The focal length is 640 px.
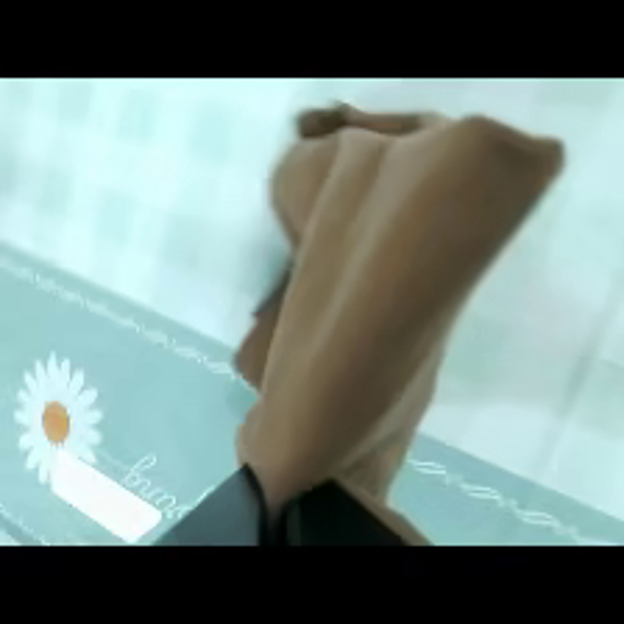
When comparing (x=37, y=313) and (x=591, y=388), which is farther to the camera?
(x=37, y=313)

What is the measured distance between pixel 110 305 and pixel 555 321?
0.342m

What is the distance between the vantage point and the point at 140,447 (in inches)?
20.75

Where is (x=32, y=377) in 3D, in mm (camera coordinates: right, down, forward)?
(-219, 28, 586)

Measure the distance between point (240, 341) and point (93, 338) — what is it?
0.493ft

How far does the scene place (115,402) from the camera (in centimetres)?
53.6

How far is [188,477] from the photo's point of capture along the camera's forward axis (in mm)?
503

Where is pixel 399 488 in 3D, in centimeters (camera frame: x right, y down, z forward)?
(8.4, 9.3, 41.6)

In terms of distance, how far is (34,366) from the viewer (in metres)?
0.583

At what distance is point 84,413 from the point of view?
553 millimetres

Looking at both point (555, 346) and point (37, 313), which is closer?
point (555, 346)

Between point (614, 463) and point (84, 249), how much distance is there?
42.2cm

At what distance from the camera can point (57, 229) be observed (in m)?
0.561

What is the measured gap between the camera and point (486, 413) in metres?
0.382

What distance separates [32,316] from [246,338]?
23.4 centimetres

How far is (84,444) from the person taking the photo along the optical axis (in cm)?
55.9

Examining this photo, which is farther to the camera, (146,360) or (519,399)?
(146,360)

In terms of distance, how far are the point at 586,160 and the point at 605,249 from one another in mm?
49

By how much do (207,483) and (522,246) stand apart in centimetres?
28.4

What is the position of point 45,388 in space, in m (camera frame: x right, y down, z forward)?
(-0.203, 0.038, 0.577)

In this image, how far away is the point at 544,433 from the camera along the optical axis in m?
0.365
